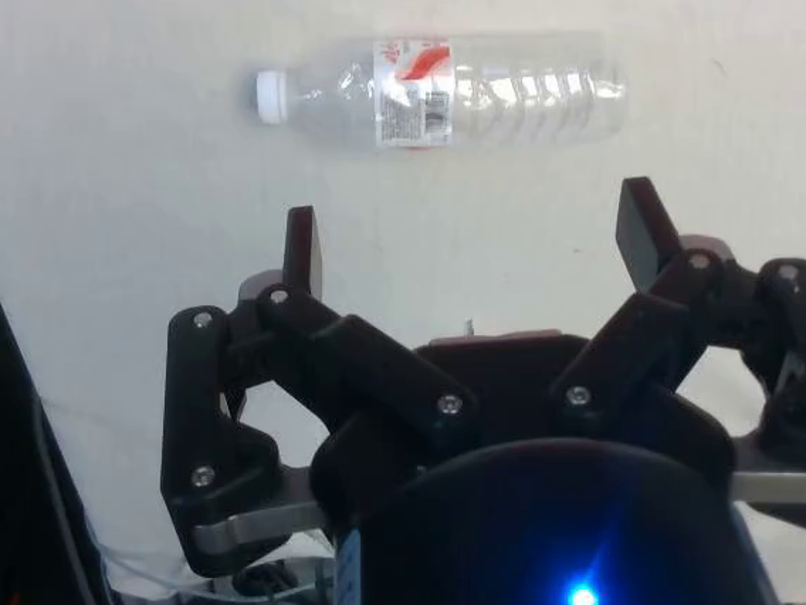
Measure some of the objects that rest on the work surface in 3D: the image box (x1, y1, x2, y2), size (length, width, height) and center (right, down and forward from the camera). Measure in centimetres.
1. clear plastic bottle: [257, 33, 626, 148], [23.5, 6.1, 6.5], [2.9, -13.4, 55.0] cm

